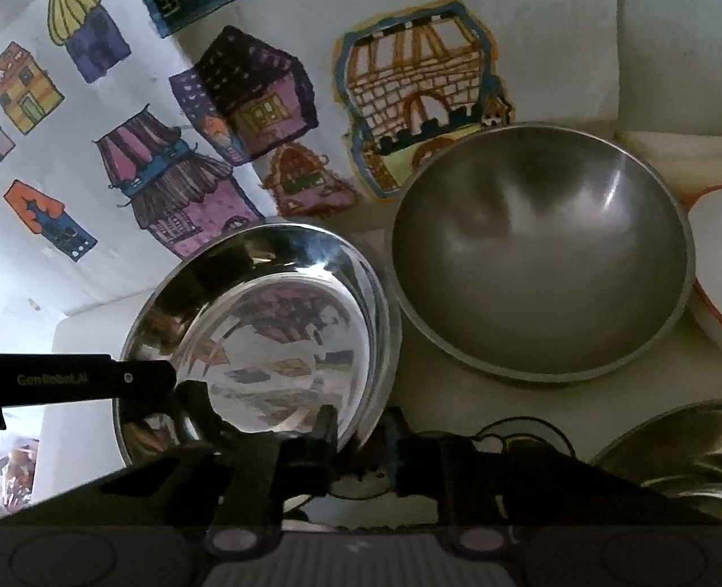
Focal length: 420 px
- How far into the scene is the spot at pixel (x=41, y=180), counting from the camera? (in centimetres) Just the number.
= 19.7
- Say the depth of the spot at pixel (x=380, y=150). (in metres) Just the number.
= 0.211
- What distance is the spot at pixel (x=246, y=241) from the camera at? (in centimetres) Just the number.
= 22.8
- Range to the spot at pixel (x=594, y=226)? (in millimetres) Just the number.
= 168
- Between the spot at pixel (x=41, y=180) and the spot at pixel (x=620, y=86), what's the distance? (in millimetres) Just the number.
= 336
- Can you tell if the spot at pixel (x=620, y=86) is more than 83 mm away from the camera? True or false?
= true
